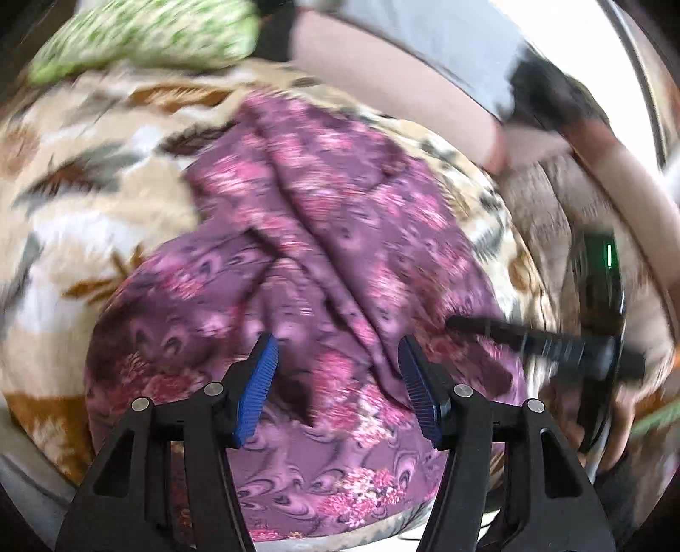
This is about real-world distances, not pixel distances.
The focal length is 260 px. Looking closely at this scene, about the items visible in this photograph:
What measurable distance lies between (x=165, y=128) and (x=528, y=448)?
1.317 ft

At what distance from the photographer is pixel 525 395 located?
25.9 centimetres

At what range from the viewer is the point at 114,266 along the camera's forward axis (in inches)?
5.36

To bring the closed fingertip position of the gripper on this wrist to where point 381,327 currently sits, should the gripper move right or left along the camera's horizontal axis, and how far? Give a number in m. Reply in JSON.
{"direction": "right", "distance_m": 0.034}

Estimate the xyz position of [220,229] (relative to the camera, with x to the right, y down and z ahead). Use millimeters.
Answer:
(-89, -37, 185)

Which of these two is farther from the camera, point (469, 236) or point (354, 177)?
point (469, 236)

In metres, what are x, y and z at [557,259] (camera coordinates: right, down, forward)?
(0.580, -0.049, 0.504)

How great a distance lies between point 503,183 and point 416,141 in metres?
0.349

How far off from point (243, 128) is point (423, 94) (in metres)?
0.503

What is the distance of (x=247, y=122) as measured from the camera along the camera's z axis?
0.803ft

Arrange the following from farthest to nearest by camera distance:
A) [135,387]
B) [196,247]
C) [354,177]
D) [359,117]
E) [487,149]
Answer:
[487,149]
[359,117]
[354,177]
[196,247]
[135,387]

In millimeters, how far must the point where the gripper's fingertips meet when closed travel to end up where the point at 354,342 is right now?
56

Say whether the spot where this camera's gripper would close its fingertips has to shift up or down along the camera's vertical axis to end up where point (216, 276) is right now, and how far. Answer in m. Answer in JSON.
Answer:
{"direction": "up", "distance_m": 0.036}

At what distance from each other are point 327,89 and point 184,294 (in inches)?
20.62

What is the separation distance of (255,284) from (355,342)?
8.5cm

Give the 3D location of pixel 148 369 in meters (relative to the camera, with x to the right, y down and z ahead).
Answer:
(-0.111, 0.054, 0.118)

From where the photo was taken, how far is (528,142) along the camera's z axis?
628 mm

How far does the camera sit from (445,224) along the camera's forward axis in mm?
347

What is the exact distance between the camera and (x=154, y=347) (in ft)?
0.407

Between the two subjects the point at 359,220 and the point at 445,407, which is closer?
the point at 445,407

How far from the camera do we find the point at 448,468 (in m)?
0.050

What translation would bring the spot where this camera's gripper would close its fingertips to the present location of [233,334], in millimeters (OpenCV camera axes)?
(-68, 3, 31)

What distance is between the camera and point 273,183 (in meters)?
0.221

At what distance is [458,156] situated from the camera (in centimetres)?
59.0

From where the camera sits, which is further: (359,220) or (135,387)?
(359,220)

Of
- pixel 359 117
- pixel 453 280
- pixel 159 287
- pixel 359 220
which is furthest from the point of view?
pixel 359 117
